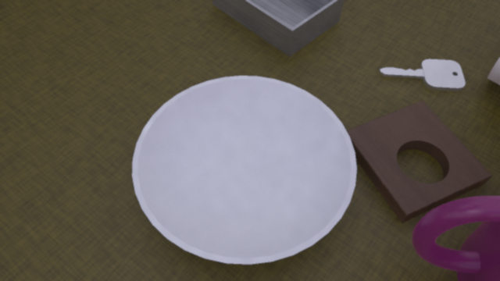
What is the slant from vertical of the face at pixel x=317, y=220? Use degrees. about 43°
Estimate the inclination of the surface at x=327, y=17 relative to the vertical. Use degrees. about 0°
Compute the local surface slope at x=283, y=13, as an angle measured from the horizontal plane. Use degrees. about 0°
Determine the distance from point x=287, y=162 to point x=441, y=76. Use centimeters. about 13.5 cm
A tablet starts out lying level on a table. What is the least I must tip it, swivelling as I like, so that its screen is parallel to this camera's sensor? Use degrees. about 36°
